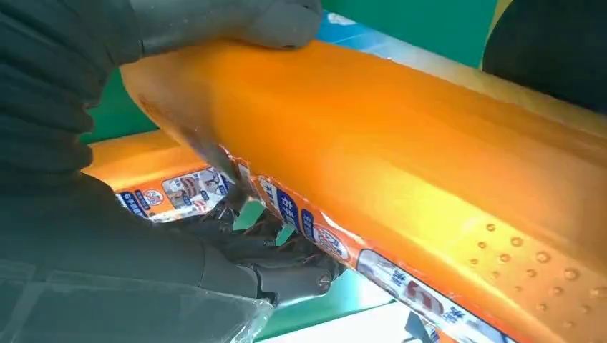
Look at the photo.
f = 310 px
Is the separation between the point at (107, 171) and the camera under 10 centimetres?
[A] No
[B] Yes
A
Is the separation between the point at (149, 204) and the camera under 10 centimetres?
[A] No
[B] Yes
A
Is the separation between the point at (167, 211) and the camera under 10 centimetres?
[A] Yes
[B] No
B
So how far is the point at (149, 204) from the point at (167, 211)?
0.016 metres
